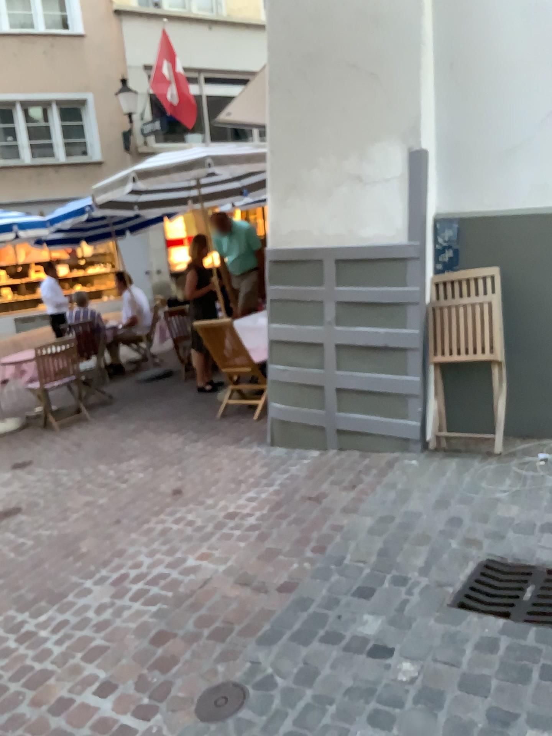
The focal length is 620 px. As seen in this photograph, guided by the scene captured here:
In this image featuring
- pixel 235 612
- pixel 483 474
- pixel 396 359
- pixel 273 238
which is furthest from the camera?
pixel 273 238

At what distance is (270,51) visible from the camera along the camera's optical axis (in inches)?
153

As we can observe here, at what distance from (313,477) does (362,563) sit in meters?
1.04

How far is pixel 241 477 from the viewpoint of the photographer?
394 cm

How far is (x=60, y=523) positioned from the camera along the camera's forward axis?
381cm

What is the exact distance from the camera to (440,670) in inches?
77.1

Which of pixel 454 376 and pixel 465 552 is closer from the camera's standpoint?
pixel 465 552

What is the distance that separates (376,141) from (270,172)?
0.78 meters

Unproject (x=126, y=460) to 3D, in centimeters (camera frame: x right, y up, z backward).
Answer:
(-114, -77, -476)

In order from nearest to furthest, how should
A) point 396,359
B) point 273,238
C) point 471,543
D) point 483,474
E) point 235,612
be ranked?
point 235,612, point 471,543, point 483,474, point 396,359, point 273,238

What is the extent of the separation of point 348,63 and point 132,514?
2.95 meters

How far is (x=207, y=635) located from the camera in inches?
93.9

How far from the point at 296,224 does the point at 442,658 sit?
2.75m

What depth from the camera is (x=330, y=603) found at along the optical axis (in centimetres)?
241

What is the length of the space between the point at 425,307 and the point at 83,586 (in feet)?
7.78

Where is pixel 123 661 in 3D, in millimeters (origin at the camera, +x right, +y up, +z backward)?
(-571, -1138, -2340)

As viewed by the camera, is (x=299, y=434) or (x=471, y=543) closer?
(x=471, y=543)

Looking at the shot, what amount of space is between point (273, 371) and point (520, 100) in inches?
86.7

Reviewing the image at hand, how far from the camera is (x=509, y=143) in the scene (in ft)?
11.0

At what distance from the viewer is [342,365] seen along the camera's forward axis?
399 centimetres

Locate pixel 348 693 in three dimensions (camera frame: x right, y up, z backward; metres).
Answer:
(0.23, -1.04, -1.94)

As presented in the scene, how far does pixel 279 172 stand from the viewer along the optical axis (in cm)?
403

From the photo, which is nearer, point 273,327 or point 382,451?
point 382,451
